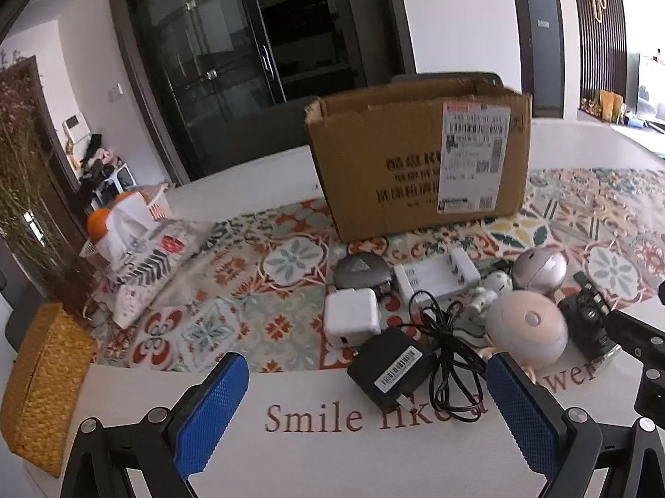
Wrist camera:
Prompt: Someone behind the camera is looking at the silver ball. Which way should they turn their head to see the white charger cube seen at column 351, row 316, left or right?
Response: left

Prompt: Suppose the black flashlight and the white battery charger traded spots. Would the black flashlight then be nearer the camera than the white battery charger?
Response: no

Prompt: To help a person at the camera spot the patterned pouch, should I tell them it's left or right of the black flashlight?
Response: left

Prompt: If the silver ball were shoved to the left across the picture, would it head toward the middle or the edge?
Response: the middle

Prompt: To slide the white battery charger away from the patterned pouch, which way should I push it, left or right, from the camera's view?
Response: right

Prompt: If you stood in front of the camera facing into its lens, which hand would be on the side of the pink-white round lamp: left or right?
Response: left

